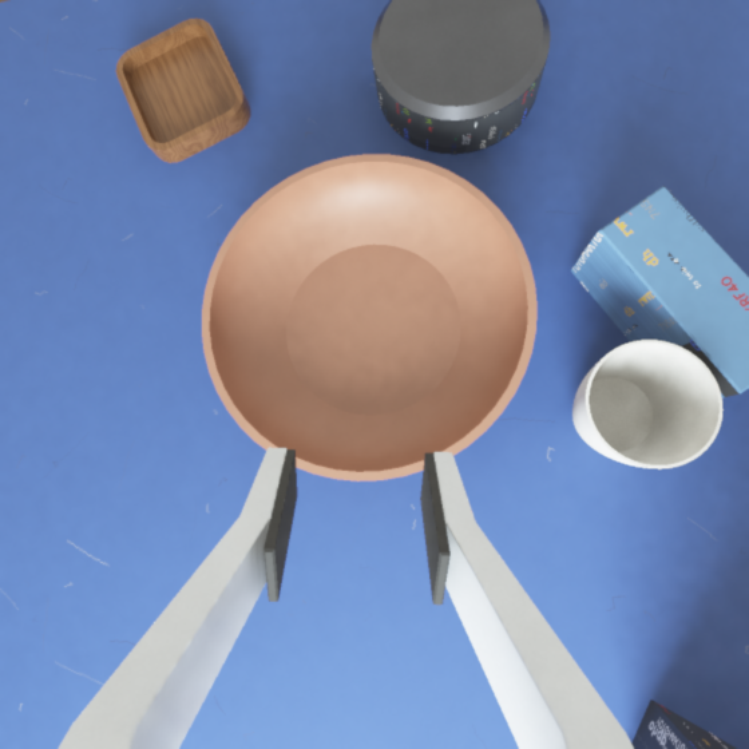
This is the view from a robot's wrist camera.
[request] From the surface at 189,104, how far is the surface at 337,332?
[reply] 16 centimeters.
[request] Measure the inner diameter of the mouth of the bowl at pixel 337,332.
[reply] 14 centimeters.
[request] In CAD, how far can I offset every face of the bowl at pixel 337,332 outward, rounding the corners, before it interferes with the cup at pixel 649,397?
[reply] 2 centimeters.
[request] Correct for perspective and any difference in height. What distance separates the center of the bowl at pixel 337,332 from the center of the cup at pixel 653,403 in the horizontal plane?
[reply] 12 centimeters.
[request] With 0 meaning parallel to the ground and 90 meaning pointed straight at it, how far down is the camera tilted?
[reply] 78°.
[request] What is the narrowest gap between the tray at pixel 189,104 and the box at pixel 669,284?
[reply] 19 centimeters.
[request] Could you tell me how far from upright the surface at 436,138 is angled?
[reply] 0°.
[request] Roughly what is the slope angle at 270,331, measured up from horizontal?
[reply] 31°.
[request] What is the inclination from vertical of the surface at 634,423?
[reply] 90°.
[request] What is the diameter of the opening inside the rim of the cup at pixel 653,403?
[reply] 5 centimeters.
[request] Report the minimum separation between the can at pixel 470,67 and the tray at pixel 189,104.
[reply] 7 centimeters.
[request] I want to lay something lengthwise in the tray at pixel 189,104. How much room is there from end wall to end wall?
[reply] 6 centimeters.
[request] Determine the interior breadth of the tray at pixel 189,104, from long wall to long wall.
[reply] 5 centimeters.
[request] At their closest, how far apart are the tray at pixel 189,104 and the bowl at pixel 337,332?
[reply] 7 centimeters.
